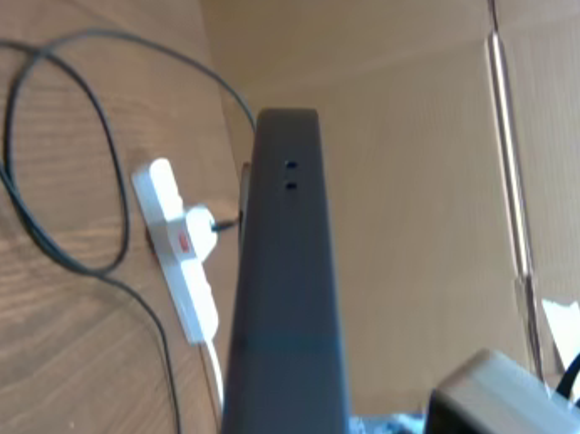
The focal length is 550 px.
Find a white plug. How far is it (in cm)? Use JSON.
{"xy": [178, 228], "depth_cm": 56.1}
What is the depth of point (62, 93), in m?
0.460
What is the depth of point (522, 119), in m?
0.832
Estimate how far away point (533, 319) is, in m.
0.900
